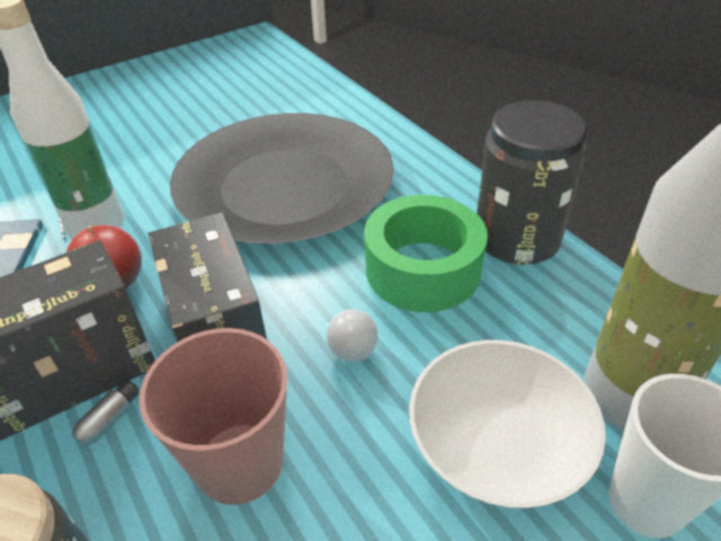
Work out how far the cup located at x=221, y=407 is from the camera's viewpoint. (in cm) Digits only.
45.4
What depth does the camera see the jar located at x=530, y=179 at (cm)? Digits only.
51.9
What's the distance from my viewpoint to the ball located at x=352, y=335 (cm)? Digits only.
48.7
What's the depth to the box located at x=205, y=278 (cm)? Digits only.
48.9
